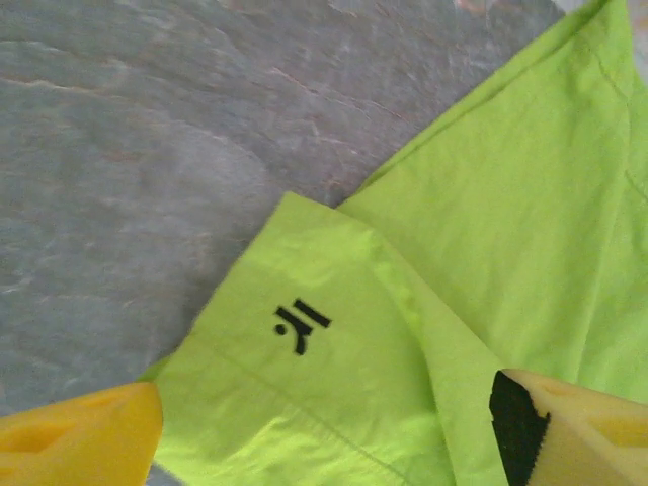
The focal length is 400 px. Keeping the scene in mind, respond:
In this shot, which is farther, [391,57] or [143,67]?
[391,57]

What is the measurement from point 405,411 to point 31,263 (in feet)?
0.774

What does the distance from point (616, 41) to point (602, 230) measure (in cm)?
14.8

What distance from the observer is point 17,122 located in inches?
8.81

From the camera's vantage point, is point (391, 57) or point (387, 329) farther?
point (391, 57)

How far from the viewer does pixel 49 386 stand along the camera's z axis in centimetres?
22.6

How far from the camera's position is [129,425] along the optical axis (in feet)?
0.265

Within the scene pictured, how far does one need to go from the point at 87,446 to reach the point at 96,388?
7.63 inches

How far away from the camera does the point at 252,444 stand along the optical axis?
21.5 centimetres

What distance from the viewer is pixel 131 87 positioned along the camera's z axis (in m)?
0.236

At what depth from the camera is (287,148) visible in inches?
10.02

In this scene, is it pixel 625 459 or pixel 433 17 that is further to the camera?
pixel 433 17

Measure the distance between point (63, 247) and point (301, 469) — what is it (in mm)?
188

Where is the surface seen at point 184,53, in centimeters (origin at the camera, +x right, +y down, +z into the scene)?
(-8.2, -11.7, 24.2)

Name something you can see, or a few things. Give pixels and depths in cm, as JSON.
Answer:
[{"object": "small black logo", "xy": [300, 324], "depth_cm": 22.9}]

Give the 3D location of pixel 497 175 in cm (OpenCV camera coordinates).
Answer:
(12.8, -4.9, 28.5)

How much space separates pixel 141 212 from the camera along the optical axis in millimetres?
237

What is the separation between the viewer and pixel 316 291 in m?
0.234
